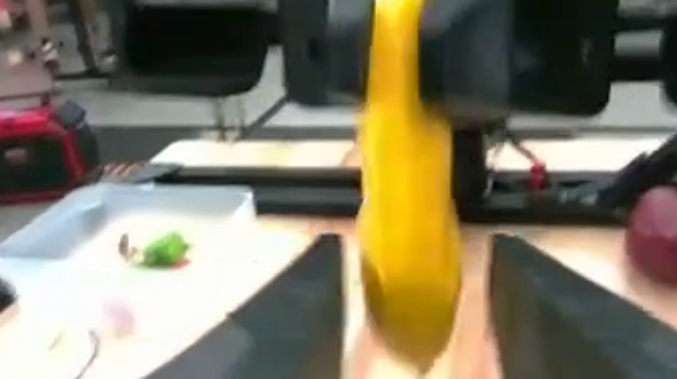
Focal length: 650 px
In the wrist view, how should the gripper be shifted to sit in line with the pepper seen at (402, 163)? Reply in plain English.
I'd say 0.4 cm left and 1.9 cm up.
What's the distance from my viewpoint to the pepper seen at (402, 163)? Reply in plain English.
9.9 cm.
